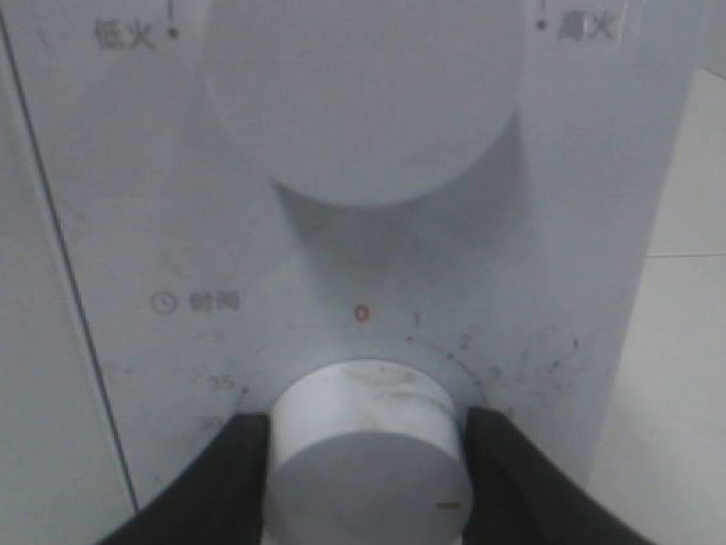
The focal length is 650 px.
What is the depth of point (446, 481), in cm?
10.7
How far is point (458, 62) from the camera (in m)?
0.074
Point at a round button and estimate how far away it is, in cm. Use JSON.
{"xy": [364, 101], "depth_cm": 7.5}
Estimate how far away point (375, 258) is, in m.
0.104
